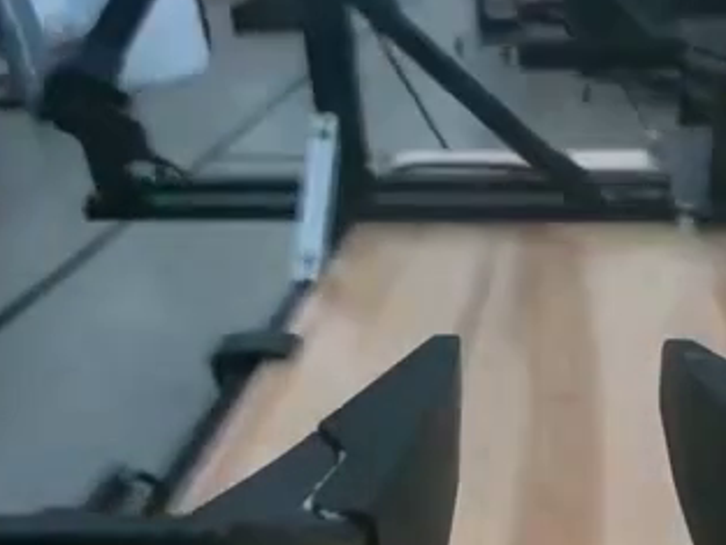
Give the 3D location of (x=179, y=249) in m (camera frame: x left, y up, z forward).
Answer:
(0.630, 0.086, 2.800)

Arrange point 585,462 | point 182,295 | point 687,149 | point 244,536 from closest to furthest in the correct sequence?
point 244,536, point 585,462, point 687,149, point 182,295

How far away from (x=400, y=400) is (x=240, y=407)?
44.2cm

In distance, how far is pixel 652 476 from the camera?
1.307 feet

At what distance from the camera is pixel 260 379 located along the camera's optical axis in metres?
0.534

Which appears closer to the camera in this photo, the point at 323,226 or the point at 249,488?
the point at 249,488

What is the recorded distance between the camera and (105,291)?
2.599 m

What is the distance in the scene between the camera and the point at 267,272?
2.527m

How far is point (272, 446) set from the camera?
1.552 feet

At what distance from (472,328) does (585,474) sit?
0.163m

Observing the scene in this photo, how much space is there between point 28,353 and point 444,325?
2035 millimetres

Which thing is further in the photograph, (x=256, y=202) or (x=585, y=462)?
(x=256, y=202)

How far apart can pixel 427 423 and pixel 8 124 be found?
495.6 centimetres

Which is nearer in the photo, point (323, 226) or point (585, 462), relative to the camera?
point (585, 462)

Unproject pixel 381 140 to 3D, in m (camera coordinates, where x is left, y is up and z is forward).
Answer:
(-0.020, 0.127, 0.724)

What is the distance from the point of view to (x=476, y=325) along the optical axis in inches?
21.67

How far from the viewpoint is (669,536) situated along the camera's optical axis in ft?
1.190

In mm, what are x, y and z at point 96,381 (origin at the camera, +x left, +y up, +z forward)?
(679, -280, 2111)

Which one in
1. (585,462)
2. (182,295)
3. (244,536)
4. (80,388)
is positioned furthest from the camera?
(182,295)

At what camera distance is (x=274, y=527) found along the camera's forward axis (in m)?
0.043

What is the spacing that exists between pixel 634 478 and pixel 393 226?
37.6 centimetres

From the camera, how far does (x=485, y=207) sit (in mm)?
695

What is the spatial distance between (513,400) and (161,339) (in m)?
1.916
